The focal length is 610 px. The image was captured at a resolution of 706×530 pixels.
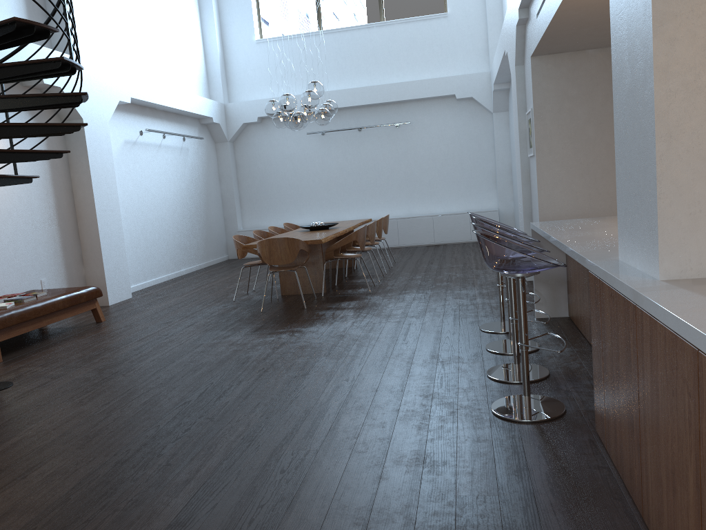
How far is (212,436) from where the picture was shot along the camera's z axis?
3.42 m

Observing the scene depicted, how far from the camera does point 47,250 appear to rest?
774cm

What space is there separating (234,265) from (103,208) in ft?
13.0

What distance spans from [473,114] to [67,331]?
8904 millimetres

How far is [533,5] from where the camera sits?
5.96 m

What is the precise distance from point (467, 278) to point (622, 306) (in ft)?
18.8

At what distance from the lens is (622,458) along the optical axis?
250 cm

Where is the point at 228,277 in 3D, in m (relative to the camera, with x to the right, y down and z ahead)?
(-2.10, 0.22, 10.34)

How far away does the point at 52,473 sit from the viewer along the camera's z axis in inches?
123

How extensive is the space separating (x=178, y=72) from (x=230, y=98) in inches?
70.8

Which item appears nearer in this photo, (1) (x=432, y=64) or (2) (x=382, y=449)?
(2) (x=382, y=449)

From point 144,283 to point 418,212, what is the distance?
5.86 metres

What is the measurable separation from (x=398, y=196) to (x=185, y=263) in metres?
4.62

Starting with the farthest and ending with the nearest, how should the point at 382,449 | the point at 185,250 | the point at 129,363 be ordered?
the point at 185,250, the point at 129,363, the point at 382,449

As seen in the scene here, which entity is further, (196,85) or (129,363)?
(196,85)

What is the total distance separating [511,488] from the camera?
2556 millimetres

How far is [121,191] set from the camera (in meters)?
9.51

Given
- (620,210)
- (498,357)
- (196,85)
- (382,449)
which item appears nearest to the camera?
(620,210)

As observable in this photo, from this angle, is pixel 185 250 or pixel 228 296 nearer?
pixel 228 296

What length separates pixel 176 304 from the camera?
805 centimetres

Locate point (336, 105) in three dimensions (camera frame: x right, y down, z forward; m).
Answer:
(-0.24, -2.30, 8.83)

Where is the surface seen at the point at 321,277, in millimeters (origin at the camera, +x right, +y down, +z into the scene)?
(-404, 164, 7883)

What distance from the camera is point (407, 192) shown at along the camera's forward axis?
42.7 feet
